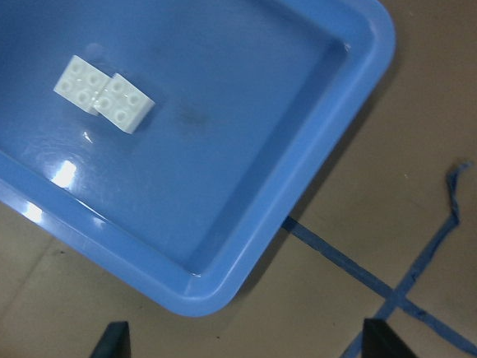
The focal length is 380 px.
forward distance from the jaw tips along the approach axis to the block at <81, 83>: 15 cm
range to the shallow glossy blue plastic tray at <258, 80> from gripper tips: 20 cm
sideways and up-down end effector shift to the block at <81, 83>: Left by 11 cm and up by 12 cm
